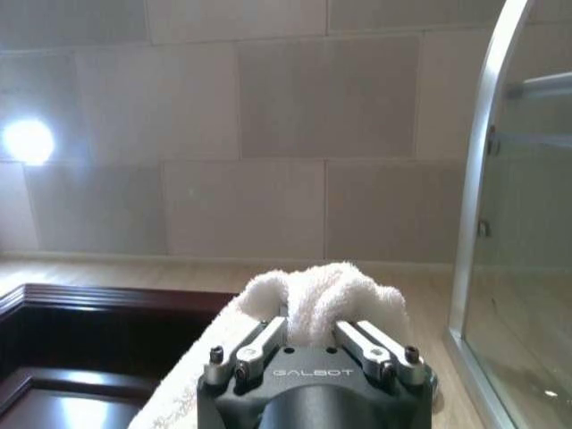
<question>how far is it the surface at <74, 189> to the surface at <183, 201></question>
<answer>Roughly 46.2 centimetres.</answer>
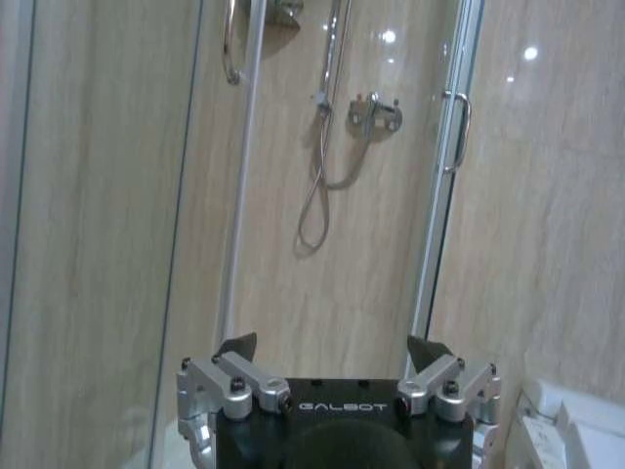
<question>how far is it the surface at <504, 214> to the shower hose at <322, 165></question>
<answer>Roughly 66.1 centimetres.</answer>
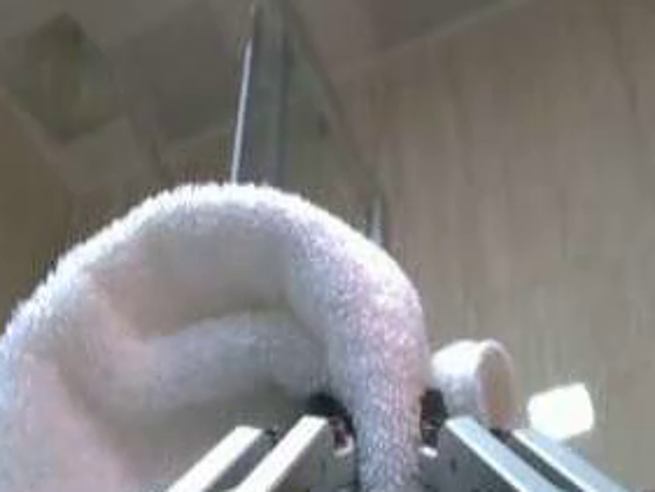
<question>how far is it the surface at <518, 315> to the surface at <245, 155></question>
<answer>Roughly 50.6 centimetres.</answer>
